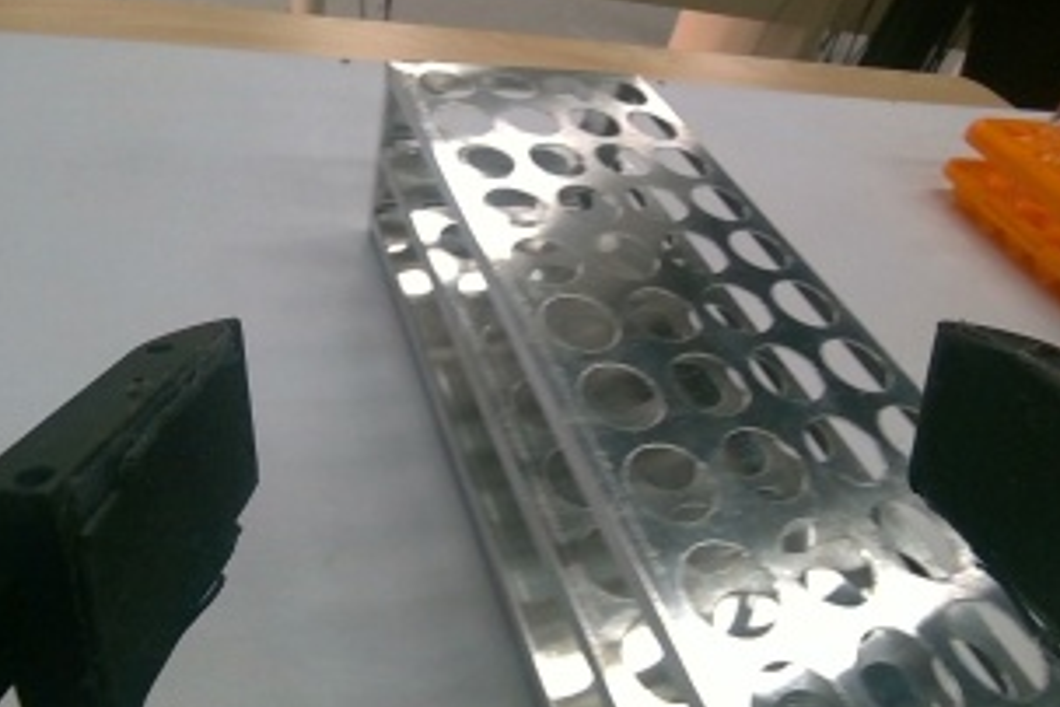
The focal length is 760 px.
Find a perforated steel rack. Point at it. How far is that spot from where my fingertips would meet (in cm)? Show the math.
Where the fingertips would meet: pixel (572, 386), depth ≈ 11.2 cm
Perforated steel rack: pixel (764, 617), depth ≈ 13.3 cm
Forward = object depth - fingertip depth = 13.3 - 11.2 = 2.1 cm
Right of the fingertips ≈ 3.6 cm
Down from the fingertips ≈ 4.2 cm
Total distance = √(forward² + right² + down²) = √(2.1² + 3.6² + 4.2²) = 5.9 cm
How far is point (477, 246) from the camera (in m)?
0.197
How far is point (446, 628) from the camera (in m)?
0.195
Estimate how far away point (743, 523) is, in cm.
14.7
